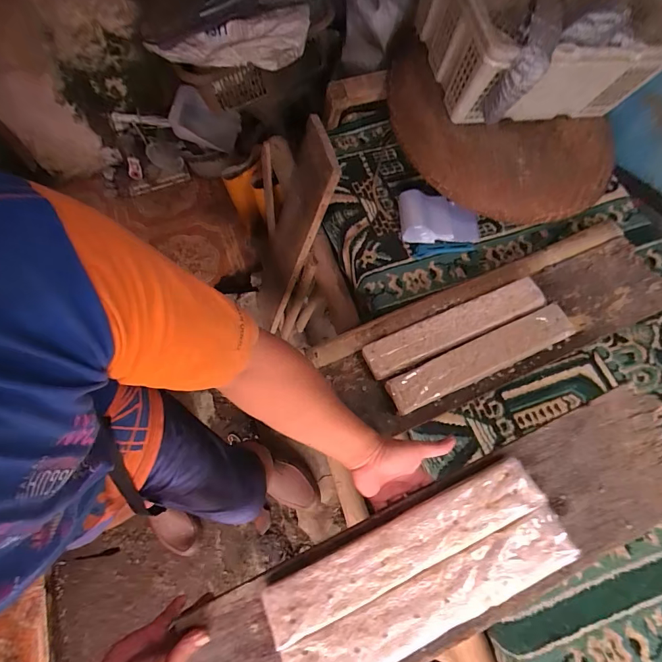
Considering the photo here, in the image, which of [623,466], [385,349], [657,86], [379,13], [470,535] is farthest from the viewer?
[379,13]

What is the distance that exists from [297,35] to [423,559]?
1.31m

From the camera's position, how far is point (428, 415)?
72.2cm

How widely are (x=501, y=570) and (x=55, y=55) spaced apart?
1861 millimetres

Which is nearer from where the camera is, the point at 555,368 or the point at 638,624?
the point at 638,624

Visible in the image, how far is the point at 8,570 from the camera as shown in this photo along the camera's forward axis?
0.30 m

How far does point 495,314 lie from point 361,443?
41.9 centimetres

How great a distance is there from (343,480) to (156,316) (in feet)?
3.01

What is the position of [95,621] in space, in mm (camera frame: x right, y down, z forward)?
(-659, 814, 1083)

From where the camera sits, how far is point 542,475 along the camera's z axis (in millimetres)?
542

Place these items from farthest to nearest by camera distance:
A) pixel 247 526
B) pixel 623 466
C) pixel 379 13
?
1. pixel 379 13
2. pixel 247 526
3. pixel 623 466

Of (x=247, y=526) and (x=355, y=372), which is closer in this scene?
(x=355, y=372)

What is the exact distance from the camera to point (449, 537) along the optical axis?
0.49m

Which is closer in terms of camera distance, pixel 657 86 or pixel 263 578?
pixel 263 578

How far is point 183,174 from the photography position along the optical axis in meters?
1.73

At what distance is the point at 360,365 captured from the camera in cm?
75.8

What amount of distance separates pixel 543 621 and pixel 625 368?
478 millimetres

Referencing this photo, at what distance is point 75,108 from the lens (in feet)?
4.69

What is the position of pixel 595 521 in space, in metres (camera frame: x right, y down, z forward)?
(0.352, 0.253, 0.517)

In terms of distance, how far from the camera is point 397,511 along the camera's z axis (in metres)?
0.53

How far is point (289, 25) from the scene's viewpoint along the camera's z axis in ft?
3.66

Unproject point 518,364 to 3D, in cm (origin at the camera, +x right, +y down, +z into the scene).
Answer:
(35.7, 6.4, 73.9)

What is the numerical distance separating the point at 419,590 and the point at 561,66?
908 mm
